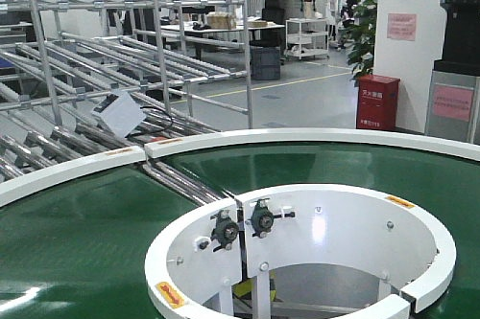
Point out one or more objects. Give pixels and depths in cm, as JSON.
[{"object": "black and steel waste bin", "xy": [463, 87], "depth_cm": 325.6}, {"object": "white control box", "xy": [119, 111], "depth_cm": 190.2}, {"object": "steel pipe roller rack", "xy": [164, 57], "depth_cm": 234.0}]
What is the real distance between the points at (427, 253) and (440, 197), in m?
0.298
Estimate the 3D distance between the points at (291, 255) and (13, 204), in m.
0.738
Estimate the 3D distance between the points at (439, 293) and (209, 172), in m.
0.850
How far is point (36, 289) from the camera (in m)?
0.904
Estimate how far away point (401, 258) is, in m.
1.174
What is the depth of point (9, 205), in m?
1.217
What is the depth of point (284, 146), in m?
1.715
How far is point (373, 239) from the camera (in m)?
1.234
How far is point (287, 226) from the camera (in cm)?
127.1
